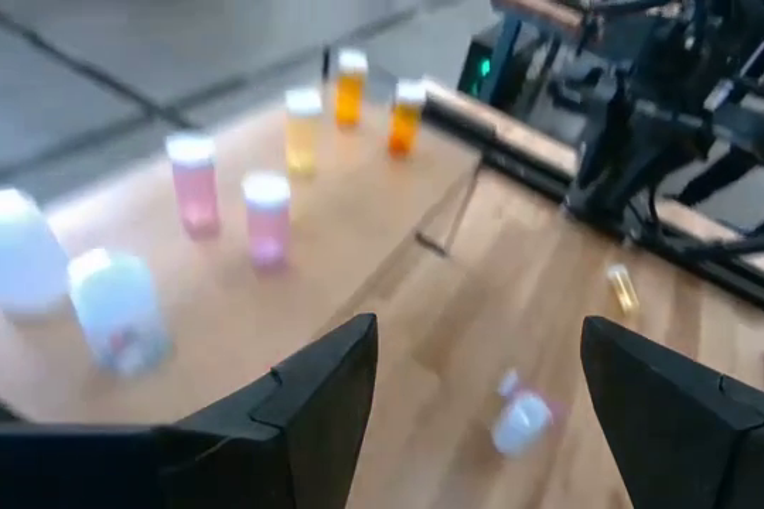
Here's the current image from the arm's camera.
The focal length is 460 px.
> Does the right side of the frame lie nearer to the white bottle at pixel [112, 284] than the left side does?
no
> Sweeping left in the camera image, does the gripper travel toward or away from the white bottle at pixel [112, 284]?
toward
